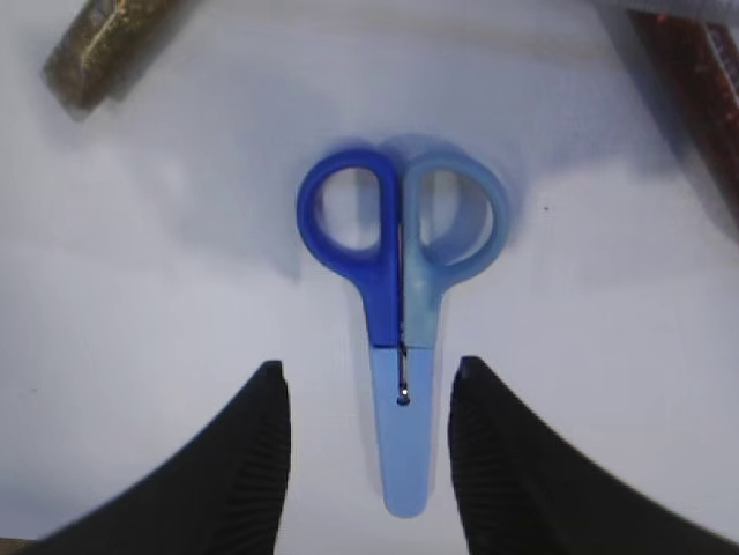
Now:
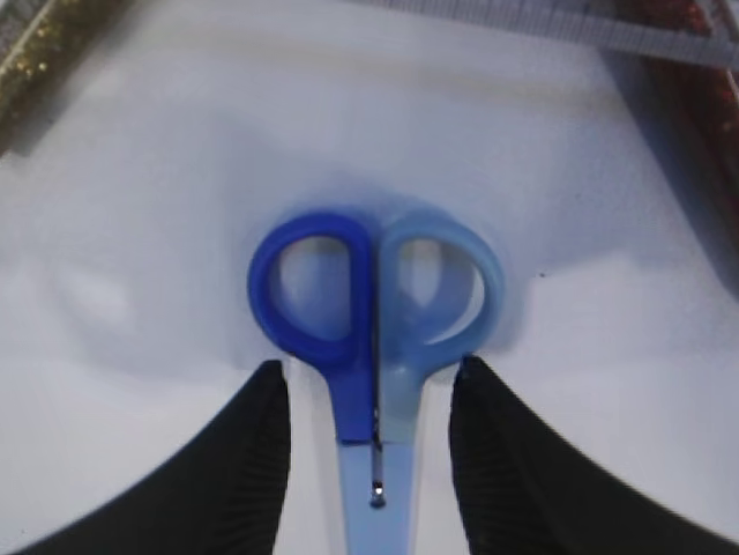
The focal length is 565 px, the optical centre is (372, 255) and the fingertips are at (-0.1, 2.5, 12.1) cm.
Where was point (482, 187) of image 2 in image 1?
[493, 127]
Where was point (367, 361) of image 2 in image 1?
[394, 277]
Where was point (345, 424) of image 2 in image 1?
[376, 330]
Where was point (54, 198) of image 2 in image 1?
[141, 136]
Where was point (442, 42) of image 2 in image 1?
out of view
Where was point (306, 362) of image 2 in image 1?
[343, 276]
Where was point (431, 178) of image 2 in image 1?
[450, 118]
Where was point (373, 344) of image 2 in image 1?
[399, 262]
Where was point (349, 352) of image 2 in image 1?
[379, 267]
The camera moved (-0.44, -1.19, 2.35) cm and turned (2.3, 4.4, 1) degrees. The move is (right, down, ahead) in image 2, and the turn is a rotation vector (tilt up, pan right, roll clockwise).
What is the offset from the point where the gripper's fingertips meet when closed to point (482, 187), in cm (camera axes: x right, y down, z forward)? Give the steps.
Match in image 1: (493, 127)
Lens distortion: small
With the camera's turn undone = (493, 127) rotated by (-2.3, -4.4, -1) degrees = (445, 150)
Parallax in x = 445 - 482 = -37 px
Pixels from centre = 445 - 372 = 73 px
Depth = (focal length × move right - pixels from centre × move ahead) / parallax = (565 × (-0.44) - 73 × 2.35) / (-37) = (-248.6 - 171.55) / (-37) = -420.15 / (-37) = 11.4 cm
Right of the camera = (x - centre x) × depth / focal length = (482 - 372) × 11.4 / 565 = 2.2 cm
Down from the camera = (y - centre y) × depth / focal length = (187 - 255) × 11.4 / 565 = -1.4 cm
Offset = (right, down, depth) - fingertips = (2.2, -1.4, 11.4) - (-0.1, 2.5, 12.1) = (2.3, -3.9, -0.7) cm
Between the fingers? no
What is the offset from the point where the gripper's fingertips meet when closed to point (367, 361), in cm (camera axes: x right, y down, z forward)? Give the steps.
Match in image 1: (394, 277)
Lens distortion: small
With the camera's turn undone = (394, 277) rotated by (-2.3, -4.4, -1) degrees = (351, 300)
Parallax in y = 300 - 361 = -61 px
Pixels from centre = 300 - 255 = 45 px
Depth = (focal length × move down - pixels from centre × move ahead) / parallax = (565 × (-1.19) - 45 × 2.35) / (-61) = (-672.35 - 105.75) / (-61) = -778.1 / (-61) = 12.8 cm
Right of the camera = (x - centre x) × depth / focal length = (367 - 372) × 12.8 / 565 = -0.1 cm
Down from the camera = (y - centre y) × depth / focal length = (361 - 255) × 12.8 / 565 = 2.4 cm
Offset = (right, down, depth) - fingertips = (-0.1, 2.4, 12.8) - (-0.1, 2.5, 12.1) = (0.0, -0.1, 0.7) cm
Between the fingers? maybe
